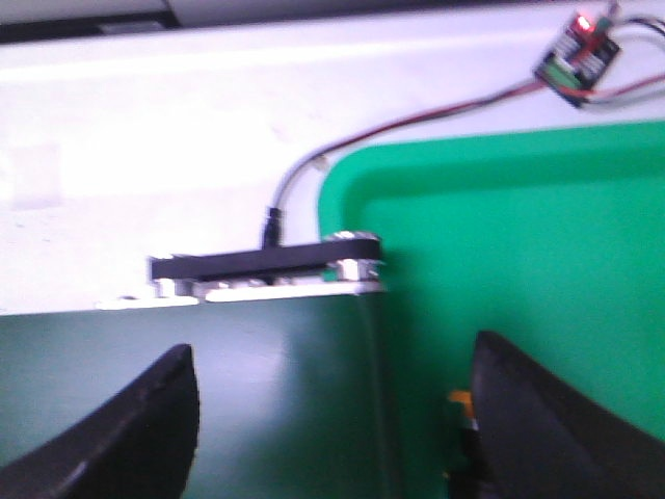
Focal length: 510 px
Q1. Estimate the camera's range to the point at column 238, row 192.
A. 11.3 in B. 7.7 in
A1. A.

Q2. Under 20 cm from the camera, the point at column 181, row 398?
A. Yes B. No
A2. A.

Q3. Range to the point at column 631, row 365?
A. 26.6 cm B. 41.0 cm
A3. A.

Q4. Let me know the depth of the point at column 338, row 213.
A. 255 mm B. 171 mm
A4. A.

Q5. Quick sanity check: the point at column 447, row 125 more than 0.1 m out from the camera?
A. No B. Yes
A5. B.

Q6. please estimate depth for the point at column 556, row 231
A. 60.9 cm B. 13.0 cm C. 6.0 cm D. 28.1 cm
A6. D.

